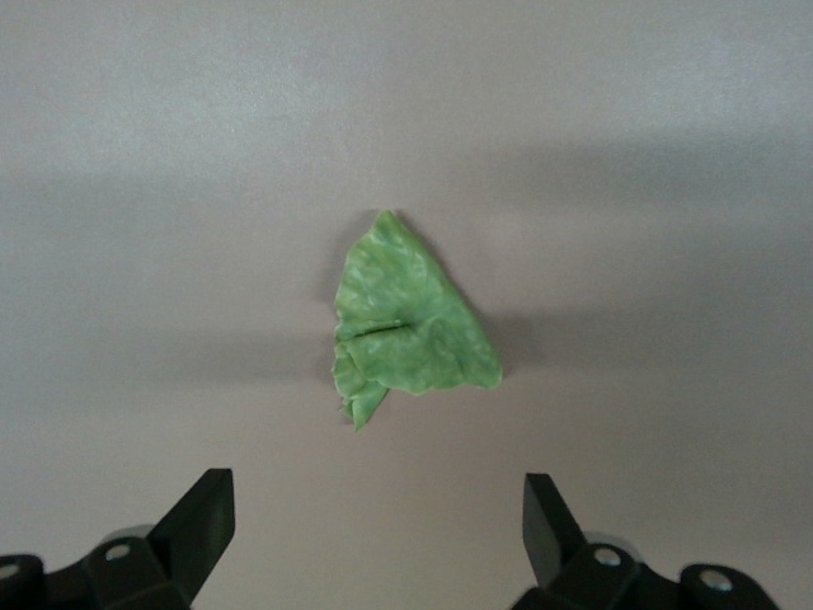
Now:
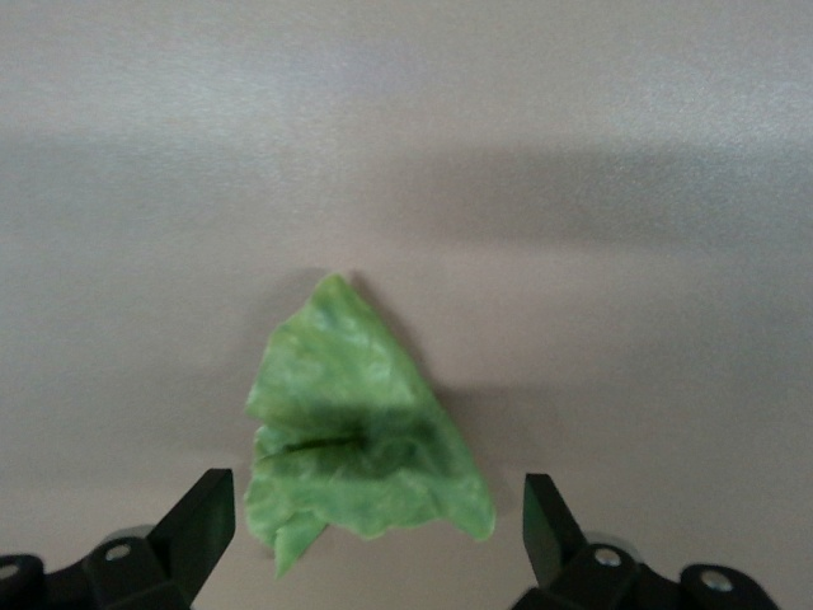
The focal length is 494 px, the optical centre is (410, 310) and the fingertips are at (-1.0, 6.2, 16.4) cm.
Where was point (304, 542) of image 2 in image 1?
[372, 405]
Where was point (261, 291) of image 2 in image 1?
[336, 227]
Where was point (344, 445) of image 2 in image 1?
[398, 328]
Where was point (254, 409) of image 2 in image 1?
[340, 302]
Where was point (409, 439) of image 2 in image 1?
[441, 318]
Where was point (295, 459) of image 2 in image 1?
[364, 340]
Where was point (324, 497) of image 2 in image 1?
[385, 367]
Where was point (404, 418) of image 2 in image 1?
[437, 303]
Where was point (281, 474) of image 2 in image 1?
[355, 352]
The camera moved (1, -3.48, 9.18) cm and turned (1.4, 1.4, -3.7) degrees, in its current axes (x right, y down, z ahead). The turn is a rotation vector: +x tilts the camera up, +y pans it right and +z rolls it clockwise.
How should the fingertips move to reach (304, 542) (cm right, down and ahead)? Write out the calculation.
Same point in image 1: (372, 405)
Lens distortion: small
With the camera's turn undone = (372, 405) rotated by (-1.4, -1.4, 3.7) degrees = (353, 415)
Parallax in y = 415 − 542 = -127 px
Pixels from centre = 415 − 310 = 105 px
Depth = (focal length × move down − pixels from centre × move ahead) / parallax = (494 × (-3.48) − 105 × 9.18) / (-127) = (-1719.12 − 963.9) / (-127) = -2683.02 / (-127) = 21.1 cm
Right of the camera = (x − centre x) × depth / focal length = (304 − 410) × 21.1 / 494 = -4.5 cm
Down from the camera = (y − centre y) × depth / focal length = (542 − 310) × 21.1 / 494 = 9.9 cm
Offset = (right, down, depth) − fingertips = (-4.5, 9.9, 21.1) − (-1.0, 6.2, 16.4) = (-3.5, 3.7, 4.7) cm
Would the fingertips close on that exact spot? no
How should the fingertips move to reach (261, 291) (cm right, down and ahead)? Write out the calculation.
Same point in image 1: (336, 227)
Lens distortion: small
With the camera's turn undone = (336, 227) rotated by (-1.4, -1.4, 3.7) degrees = (329, 234)
Parallax in x = 329 − 261 = 68 px
Pixels from centre = 329 − 410 = -81 px
Depth = (focal length × move right − pixels from centre × move ahead) / parallax = (494 × 1 − (-81) × 9.18) / 68 = (494 − (-743.58)) / 68 = 1237.58 / 68 = 18.2 cm
Right of the camera = (x − centre x) × depth / focal length = (261 − 410) × 18.2 / 494 = -5.5 cm
Down from the camera = (y − centre y) × depth / focal length = (291 − 310) × 18.2 / 494 = -0.7 cm
Offset = (right, down, depth) − fingertips = (-5.5, -0.7, 18.2) − (-1.0, 6.2, 16.4) = (-4.5, -6.9, 1.8) cm
Would the fingertips close on that exact spot? no
